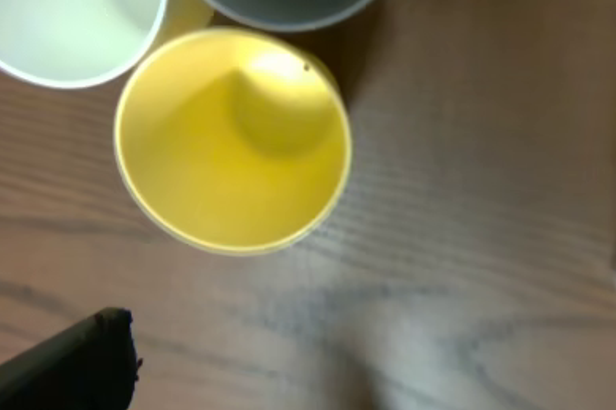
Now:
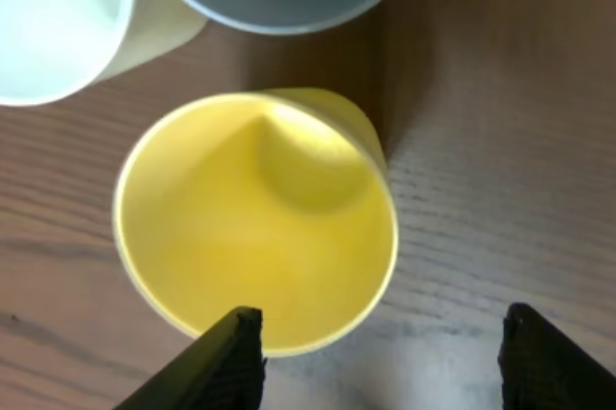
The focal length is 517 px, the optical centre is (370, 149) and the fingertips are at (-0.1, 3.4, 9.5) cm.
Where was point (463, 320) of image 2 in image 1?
[431, 281]
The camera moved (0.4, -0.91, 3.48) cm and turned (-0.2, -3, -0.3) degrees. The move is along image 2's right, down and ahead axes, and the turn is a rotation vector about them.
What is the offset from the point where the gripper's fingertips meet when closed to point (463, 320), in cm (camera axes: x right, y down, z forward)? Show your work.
Same point in image 1: (431, 281)
Lens distortion: small
Without the rotation = (431, 281) rotated by (0.2, 3, 0.3) degrees = (458, 280)
Parallax in y = 280 - 320 = -40 px
Pixels from centre = 280 - 149 = 131 px
Depth = (focal length * move down - pixels from centre * move ahead) / parallax = (517 * (-0.91) - 131 * 3.48) / (-40) = (-470.47 - 455.88) / (-40) = -926.35 / (-40) = 23.2 cm
Right of the camera = (x - centre x) * depth / focal length = (463 - 370) * 23.2 / 517 = 4.2 cm
Down from the camera = (y - centre y) * depth / focal length = (320 - 149) * 23.2 / 517 = 7.7 cm
Offset = (right, down, depth) - fingertips = (4.2, 7.7, 23.2) - (-0.1, 3.4, 9.5) = (4.3, 4.3, 13.7) cm
Would closing now pinch that exact spot? no
